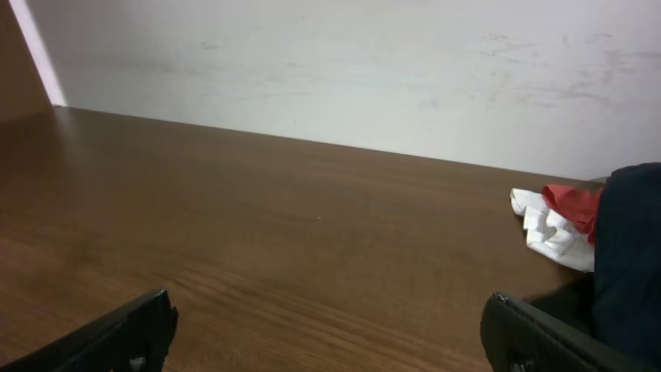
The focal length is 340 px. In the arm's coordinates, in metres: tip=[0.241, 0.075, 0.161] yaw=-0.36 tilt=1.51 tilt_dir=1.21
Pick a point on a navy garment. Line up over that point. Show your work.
Navy garment: pixel (627, 228)
Going straight down, the gripper lands: below the image
Gap right in the image ≈ 0.290 m
Gap up in the image ≈ 0.198 m
Image right, in the arm's axes = (cos(yaw), sin(yaw)) = (cos(-0.36), sin(-0.36)) = (0.936, -0.352)
Image up, in the arm's axes = (-sin(yaw), cos(yaw)) = (0.352, 0.936)
Move = gap right · image right + gap up · image up = 0.290 · (0.936, -0.352) + 0.198 · (0.352, 0.936) = (0.341, 0.083) m
New position = tip + move = (0.241, 0.075) + (0.341, 0.083) = (0.582, 0.158) m
Distance to move = √(0.341² + 0.083²) = 0.351 m
Lined up before moving (within 0.02 m)? 0.351 ≥ 0.02, so no
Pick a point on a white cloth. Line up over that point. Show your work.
White cloth: pixel (554, 239)
Going straight down, the gripper lands: below the image
Gap right in the image ≈ 0.259 m
Gap up in the image ≈ 0.241 m
Image right, in the arm's axes = (cos(yaw), sin(yaw)) = (cos(-0.36), sin(-0.36)) = (0.936, -0.352)
Image up, in the arm's axes = (-sin(yaw), cos(yaw)) = (0.352, 0.936)
Move = gap right · image right + gap up · image up = 0.259 · (0.936, -0.352) + 0.241 · (0.352, 0.936) = (0.327, 0.134) m
New position = tip + move = (0.241, 0.075) + (0.327, 0.134) = (0.568, 0.209) m
Distance to move = √(0.327² + 0.134²) = 0.353 m
Lined up before moving (within 0.02 m)? 0.353 ≥ 0.02, so no
